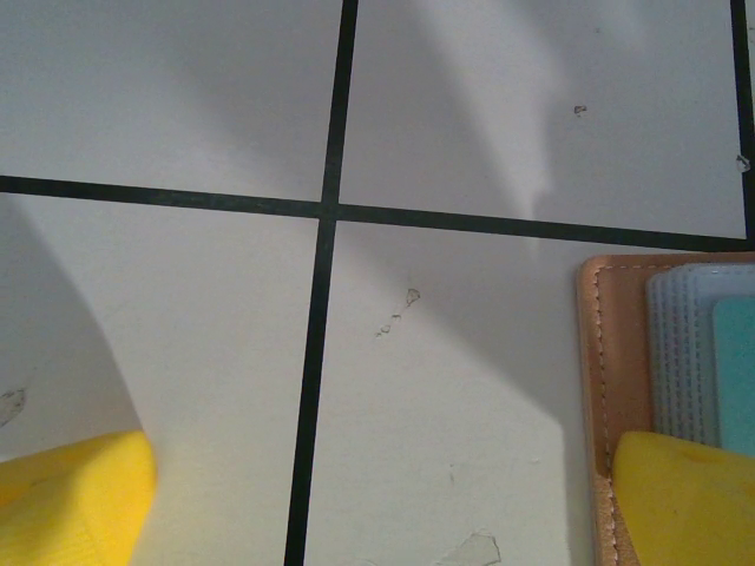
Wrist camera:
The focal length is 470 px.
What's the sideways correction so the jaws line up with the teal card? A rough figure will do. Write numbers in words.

Seventy millimetres to the right.

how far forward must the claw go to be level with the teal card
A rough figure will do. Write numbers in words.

Twelve millimetres.

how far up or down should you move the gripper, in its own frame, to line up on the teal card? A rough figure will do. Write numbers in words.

Twenty-six millimetres up.

